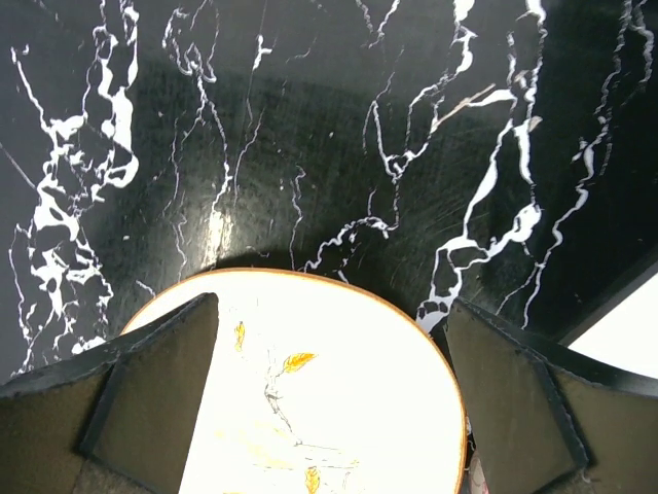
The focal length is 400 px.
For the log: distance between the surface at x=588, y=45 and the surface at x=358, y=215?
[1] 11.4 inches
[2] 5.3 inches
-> 2
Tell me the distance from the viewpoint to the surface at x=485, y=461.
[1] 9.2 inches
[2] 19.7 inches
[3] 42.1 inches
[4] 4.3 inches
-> 4
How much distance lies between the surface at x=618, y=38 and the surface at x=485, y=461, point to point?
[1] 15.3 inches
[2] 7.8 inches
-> 2
